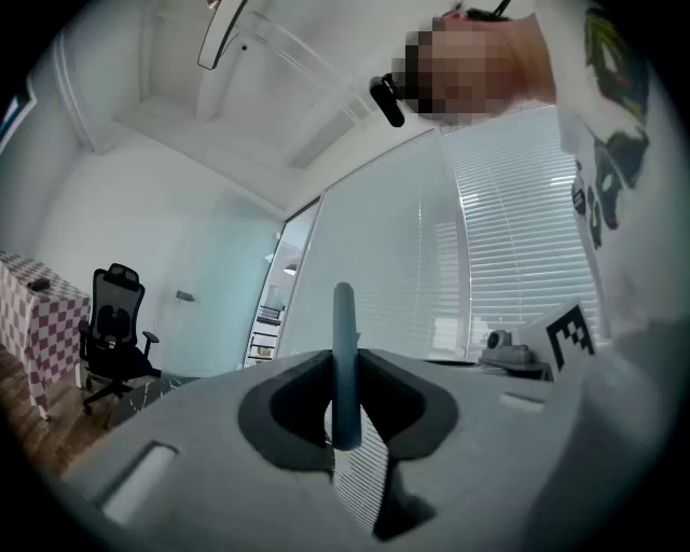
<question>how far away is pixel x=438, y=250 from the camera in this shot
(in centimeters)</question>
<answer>57.0 cm</answer>
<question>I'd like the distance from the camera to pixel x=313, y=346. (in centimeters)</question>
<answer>85.6 cm</answer>
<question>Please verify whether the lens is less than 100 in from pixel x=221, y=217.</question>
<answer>yes</answer>
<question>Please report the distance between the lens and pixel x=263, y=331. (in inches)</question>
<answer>85.7 in</answer>
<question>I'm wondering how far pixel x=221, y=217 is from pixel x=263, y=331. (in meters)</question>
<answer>1.646 m</answer>
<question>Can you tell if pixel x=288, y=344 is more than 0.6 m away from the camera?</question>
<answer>yes</answer>
